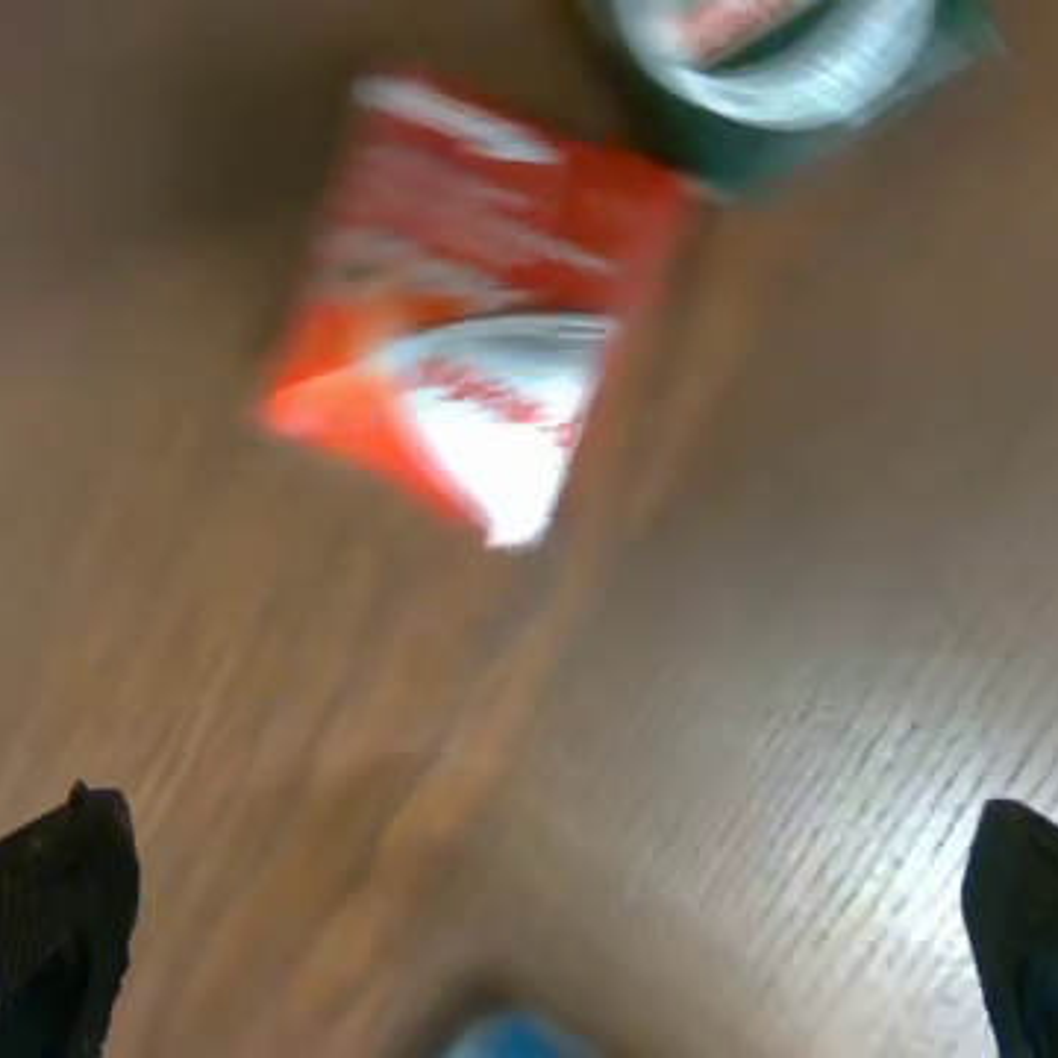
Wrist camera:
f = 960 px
check: width of the red packet < 1.3 in? no
Let me know the depth of the red packet. Round it. Around 8 in.
